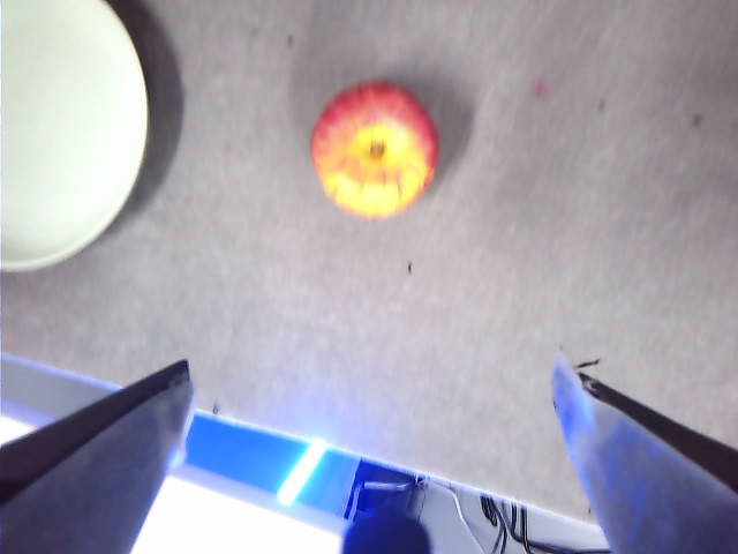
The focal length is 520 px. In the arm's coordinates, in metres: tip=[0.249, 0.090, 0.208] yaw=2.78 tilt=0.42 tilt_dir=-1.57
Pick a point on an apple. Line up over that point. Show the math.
Apple: pixel (375, 149)
Spot straight below the gripper: (423, 321)
Gap right in the picture ≈ -0.023 m
Gap up in the picture ≈ 0.094 m
Picture right, in the arm's axes = (cos(yaw), sin(yaw)) = (cos(2.78), sin(2.78)) = (-0.935, 0.354)
Picture up, in the arm's axes = (-sin(yaw), cos(yaw)) = (-0.354, -0.935)
Move = gap right * picture right + gap up * picture up = -0.023 * (-0.935, 0.354) + 0.094 * (-0.354, -0.935) = (-0.012, -0.096) m
Target = tip + move = (0.249, 0.090) + (-0.012, -0.096) = (0.237, -0.006) m
Distance to move = sqrt((-0.012)^2 + (-0.096)^2) = 0.097 m
Already lined up (within 0.02 m)? 0.097 >= 0.02, so no
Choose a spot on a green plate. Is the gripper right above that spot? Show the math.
Green plate: pixel (58, 128)
Spot straight below the gripper: (423, 321)
Gap right in the picture ≈ -0.252 m
Gap up in the picture ≈ 0.127 m
Picture right, in the arm's axes = (cos(yaw), sin(yaw)) = (cos(2.78), sin(2.78)) = (-0.935, 0.354)
Picture up, in the arm's axes = (-sin(yaw), cos(yaw)) = (-0.354, -0.935)
Move = gap right * picture right + gap up * picture up = -0.252 * (-0.935, 0.354) + 0.127 * (-0.354, -0.935) = (0.191, -0.208) m
Target = tip + move = (0.249, 0.090) + (0.191, -0.208) = (0.440, -0.118) m
Distance to move = sqrt(0.191^2 + (-0.208)^2) = 0.282 m
Lined up (within 0.02 m)? 0.282 >= 0.02, so no
